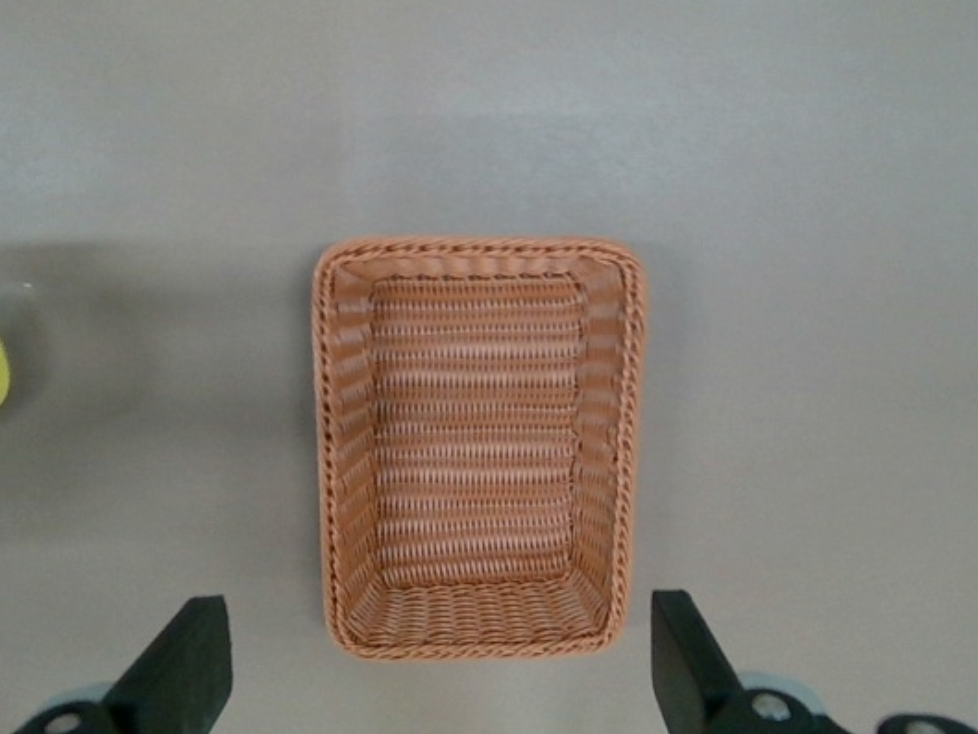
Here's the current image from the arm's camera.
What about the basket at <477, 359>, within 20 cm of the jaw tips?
no
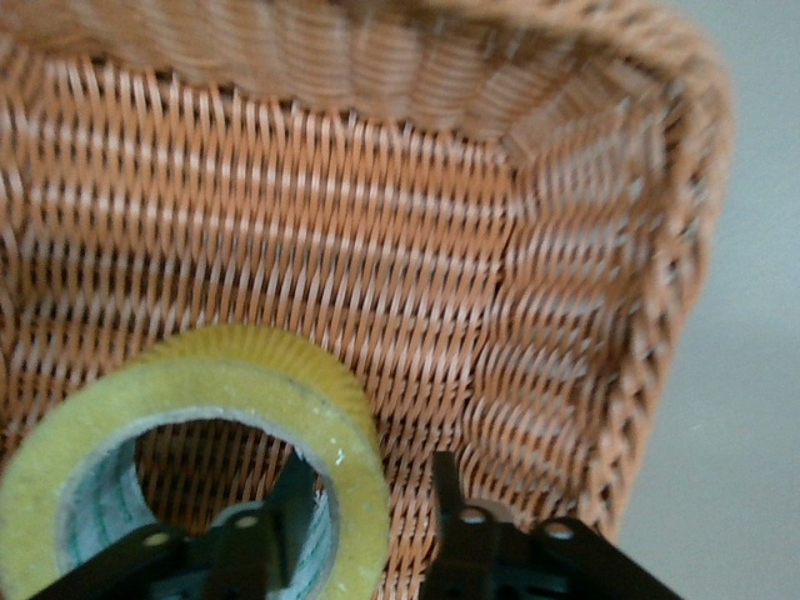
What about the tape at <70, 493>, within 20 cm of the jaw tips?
yes
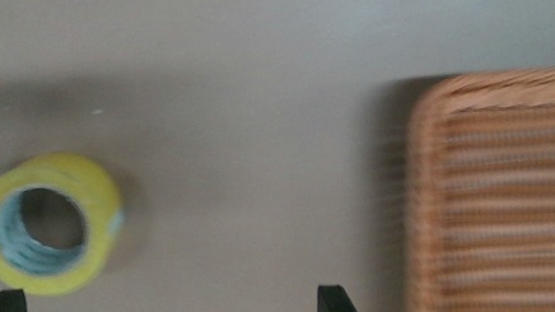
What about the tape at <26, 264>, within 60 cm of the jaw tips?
yes
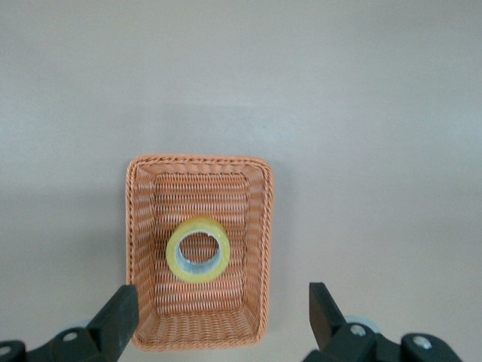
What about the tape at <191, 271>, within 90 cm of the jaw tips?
yes
